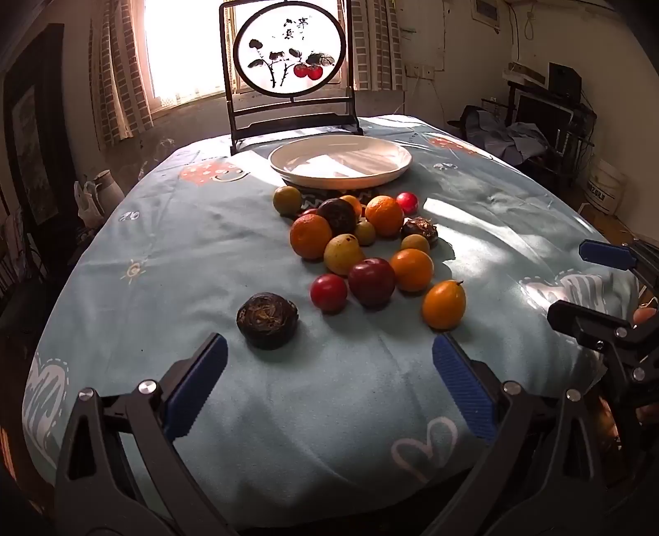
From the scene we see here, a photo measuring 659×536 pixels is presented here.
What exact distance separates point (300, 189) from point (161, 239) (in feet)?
0.740

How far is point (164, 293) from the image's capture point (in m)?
0.229

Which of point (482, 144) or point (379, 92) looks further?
point (379, 92)

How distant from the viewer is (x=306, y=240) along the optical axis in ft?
0.800

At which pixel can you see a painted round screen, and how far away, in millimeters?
(290, 53), 489 millimeters

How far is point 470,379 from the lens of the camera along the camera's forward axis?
0.074 metres

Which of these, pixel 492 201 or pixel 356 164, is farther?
pixel 356 164

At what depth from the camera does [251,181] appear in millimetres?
425

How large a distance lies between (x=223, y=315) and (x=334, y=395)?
0.122 meters

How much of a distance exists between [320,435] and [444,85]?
5.575 ft

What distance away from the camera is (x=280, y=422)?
0.430 ft

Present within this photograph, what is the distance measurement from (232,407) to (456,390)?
0.434ft

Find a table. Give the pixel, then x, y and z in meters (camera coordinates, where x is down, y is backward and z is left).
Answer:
(164, 248), at (-0.025, -0.287, 0.220)

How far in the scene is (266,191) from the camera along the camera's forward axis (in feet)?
1.269

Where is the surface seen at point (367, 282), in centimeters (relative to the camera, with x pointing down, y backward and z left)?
(1.2, -19.6, -2.9)

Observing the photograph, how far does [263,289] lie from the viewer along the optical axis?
9.11 inches

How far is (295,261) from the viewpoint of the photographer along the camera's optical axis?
26.0 centimetres

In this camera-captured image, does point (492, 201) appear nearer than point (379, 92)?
Yes

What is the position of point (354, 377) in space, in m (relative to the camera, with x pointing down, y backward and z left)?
(0.072, -0.156, -0.016)
